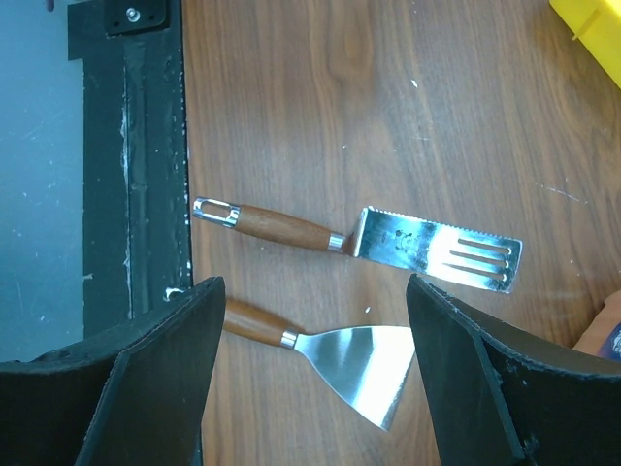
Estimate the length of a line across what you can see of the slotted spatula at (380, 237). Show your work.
Physical size ≈ 27.0 cm
Opposite edges: (199, 197), (517, 268)
Apparent size = √((517 − 199)² + (268 − 197)²) = 326 px
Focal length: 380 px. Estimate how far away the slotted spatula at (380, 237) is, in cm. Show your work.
Distance from the camera = focal length × physical size ÷ apparent size = 380 × 27.0 ÷ 326 = 31.5 cm
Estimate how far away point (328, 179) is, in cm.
35.4
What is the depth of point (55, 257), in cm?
37.9
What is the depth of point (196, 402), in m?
0.12
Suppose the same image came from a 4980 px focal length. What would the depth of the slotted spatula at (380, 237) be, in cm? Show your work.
Distance from the camera = focal length × physical size ÷ apparent size = 4980 × 27.0 ÷ 326 = 412.5 cm
